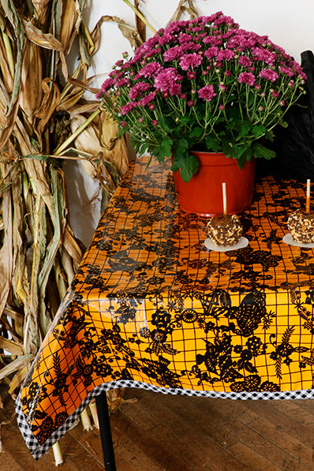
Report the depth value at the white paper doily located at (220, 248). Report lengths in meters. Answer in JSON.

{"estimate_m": 1.90}

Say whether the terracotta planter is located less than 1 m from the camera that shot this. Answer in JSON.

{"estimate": false}

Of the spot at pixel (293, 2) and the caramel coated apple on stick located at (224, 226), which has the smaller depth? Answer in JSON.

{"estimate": "caramel coated apple on stick located at (224, 226)"}

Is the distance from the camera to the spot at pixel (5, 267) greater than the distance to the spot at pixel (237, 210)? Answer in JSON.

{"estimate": true}

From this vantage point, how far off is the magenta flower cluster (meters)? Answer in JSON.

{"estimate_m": 1.99}

